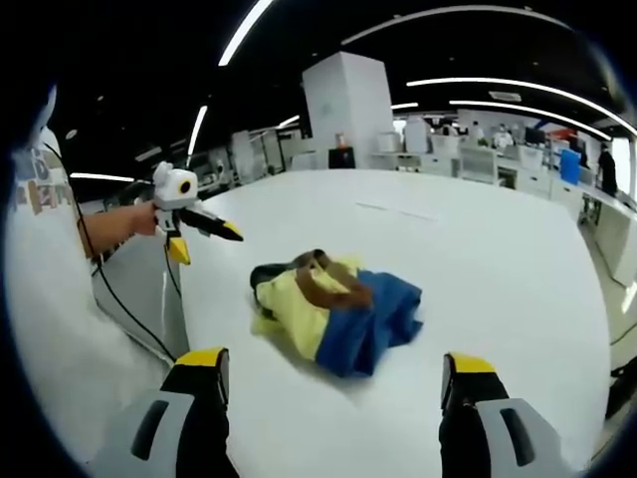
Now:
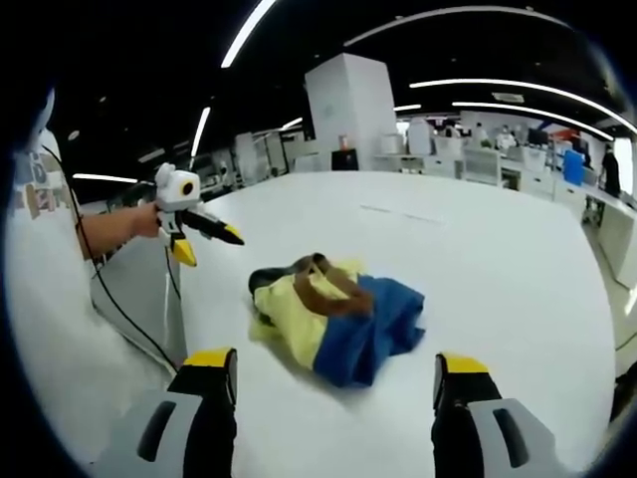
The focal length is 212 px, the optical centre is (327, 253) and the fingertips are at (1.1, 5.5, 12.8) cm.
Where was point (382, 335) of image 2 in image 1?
[382, 327]
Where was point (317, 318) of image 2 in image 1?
[319, 311]
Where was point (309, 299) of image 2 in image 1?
[310, 293]
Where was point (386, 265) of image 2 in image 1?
[383, 261]
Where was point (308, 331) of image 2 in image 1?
[310, 323]
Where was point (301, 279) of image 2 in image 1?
[302, 274]
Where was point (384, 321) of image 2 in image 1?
[383, 313]
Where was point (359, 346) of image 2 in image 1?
[359, 337]
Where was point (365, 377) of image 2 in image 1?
[366, 368]
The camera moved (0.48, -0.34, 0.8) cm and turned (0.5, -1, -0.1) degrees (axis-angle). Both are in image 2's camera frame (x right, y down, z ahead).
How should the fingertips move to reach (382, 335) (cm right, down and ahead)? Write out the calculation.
Match in image 1: (382, 327)
Lens distortion: small
With the camera's turn undone = (382, 327) rotated by (-0.5, 1, 0.1) degrees = (386, 330)
Parallax in y = 330 − 335 = -5 px, too small to triangulate
Estimated depth ≈ 19.8 cm
Right of the camera ≈ 5.5 cm
Down from the camera ≈ 8.2 cm
Offset = (right, down, depth) − fingertips = (5.5, 8.2, 19.8) − (1.1, 5.5, 12.8) = (4.4, 2.7, 7.0) cm
Would closing now pinch that exact spot? no
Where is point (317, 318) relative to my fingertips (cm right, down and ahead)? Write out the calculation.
Match in image 1: (319, 311)
Lens distortion: small
With the camera's turn undone = (319, 311) rotated by (-0.5, 1, 0.1) degrees = (323, 313)
Parallax in x = 323 − 317 = 6 px, too small to triangulate
Estimated depth ≈ 20.7 cm
Right of the camera ≈ -1.1 cm
Down from the camera ≈ 6.5 cm
Offset = (right, down, depth) − fingertips = (-1.1, 6.5, 20.7) − (1.1, 5.5, 12.8) = (-2.2, 1.0, 7.9) cm
Would closing now pinch that exact spot? no
